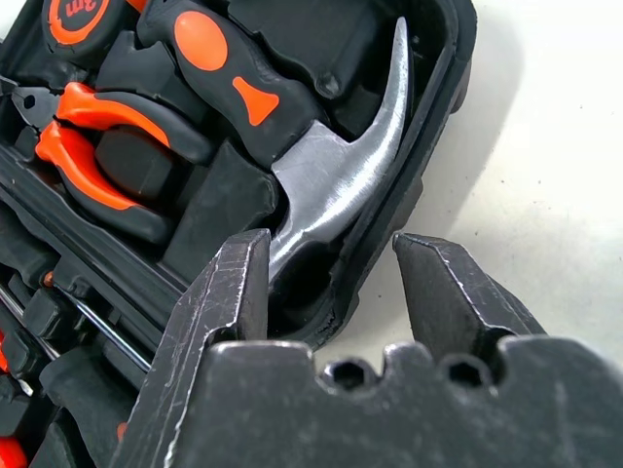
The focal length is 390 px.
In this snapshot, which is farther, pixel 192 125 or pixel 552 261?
pixel 192 125

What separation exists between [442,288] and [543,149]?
7.5 centimetres

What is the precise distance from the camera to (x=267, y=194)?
130 millimetres

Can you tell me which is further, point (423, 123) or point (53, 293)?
point (53, 293)

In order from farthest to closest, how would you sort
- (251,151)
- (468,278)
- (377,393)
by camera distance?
(251,151), (468,278), (377,393)

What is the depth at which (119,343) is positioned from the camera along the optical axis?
152 millimetres

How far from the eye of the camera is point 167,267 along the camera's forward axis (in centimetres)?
14.6

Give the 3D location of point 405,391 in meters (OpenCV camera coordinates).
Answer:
(0.014, 0.023, 0.055)

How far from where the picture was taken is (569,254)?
114 millimetres

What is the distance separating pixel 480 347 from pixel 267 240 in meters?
0.067

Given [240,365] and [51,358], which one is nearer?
[240,365]

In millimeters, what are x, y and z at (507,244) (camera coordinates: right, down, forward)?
(64, 4, 121)

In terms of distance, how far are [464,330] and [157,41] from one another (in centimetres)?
16.2

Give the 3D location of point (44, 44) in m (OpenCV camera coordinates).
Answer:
(-0.136, -0.097, 0.197)

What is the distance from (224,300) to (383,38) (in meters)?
0.102

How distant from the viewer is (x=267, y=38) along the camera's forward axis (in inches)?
5.35

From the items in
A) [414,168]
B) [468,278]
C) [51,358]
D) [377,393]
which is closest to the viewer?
[377,393]

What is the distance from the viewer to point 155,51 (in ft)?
0.522

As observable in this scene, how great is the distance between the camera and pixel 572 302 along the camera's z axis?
111 millimetres

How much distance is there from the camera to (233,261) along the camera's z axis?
0.080 m

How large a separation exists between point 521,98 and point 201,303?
122mm

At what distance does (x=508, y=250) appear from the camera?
121 millimetres

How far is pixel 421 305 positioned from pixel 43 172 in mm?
181
